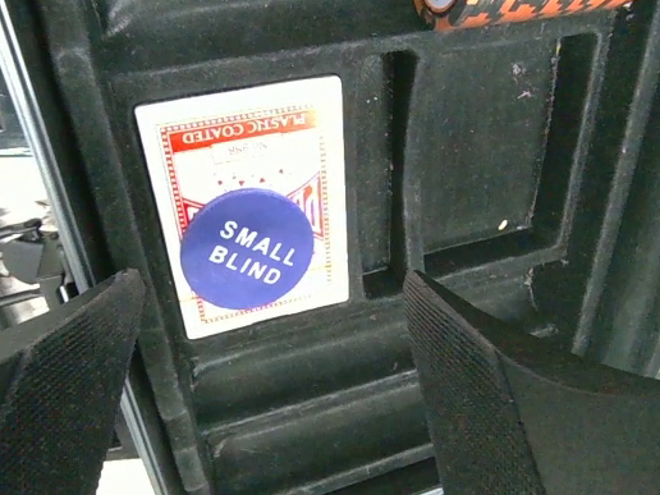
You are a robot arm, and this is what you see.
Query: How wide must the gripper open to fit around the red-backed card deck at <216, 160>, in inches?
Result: 2.6 inches or so.
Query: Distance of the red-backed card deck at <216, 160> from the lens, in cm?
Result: Estimated at 16.1 centimetres.
